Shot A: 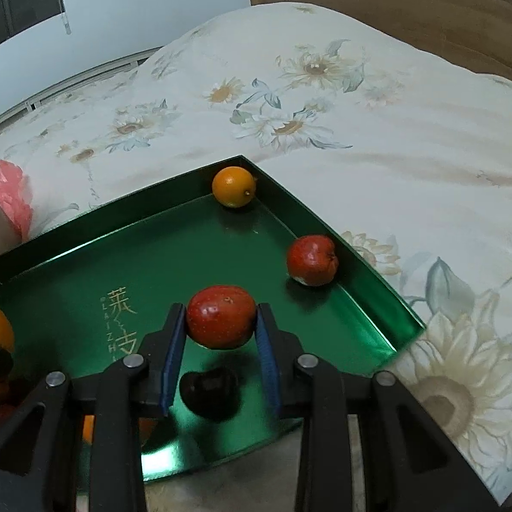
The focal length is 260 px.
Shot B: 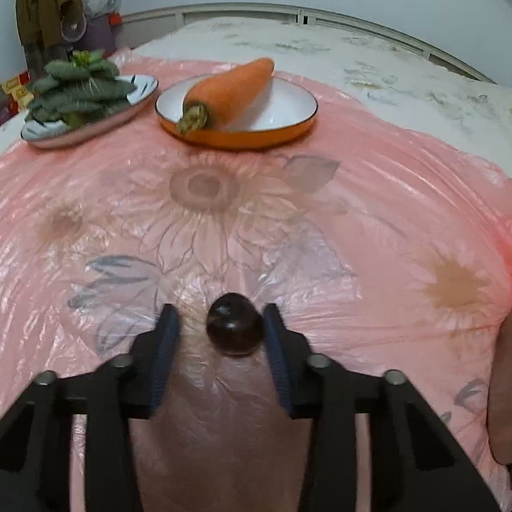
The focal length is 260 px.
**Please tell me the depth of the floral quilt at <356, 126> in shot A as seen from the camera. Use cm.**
approximately 30.1 cm

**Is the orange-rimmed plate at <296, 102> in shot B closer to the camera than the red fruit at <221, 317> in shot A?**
no

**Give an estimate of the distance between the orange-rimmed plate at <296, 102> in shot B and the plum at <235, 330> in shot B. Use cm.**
approximately 24.3 cm

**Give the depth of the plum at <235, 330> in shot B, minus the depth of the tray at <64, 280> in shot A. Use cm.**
-9.6 cm

